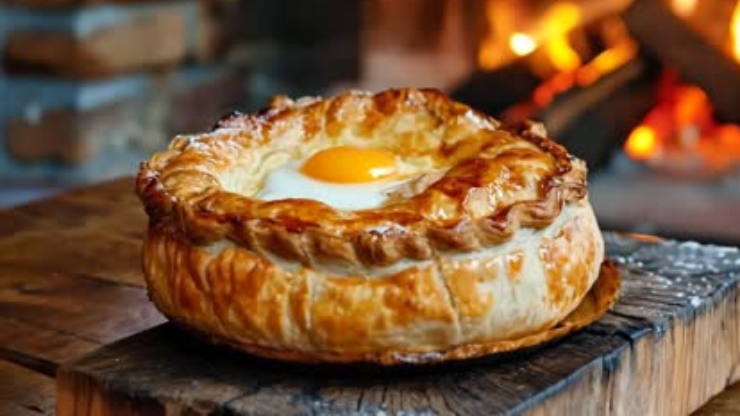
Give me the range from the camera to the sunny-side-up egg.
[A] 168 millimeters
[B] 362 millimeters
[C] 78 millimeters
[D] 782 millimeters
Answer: [D]
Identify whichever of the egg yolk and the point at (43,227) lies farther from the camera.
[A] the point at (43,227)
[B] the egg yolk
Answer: [A]
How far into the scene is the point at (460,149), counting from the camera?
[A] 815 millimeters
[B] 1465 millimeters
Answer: [A]
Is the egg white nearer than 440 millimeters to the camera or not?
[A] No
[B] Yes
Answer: [A]
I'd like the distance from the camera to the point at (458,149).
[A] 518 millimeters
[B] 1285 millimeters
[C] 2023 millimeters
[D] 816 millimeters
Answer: [D]
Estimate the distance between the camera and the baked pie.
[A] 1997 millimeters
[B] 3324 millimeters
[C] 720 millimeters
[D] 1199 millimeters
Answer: [C]
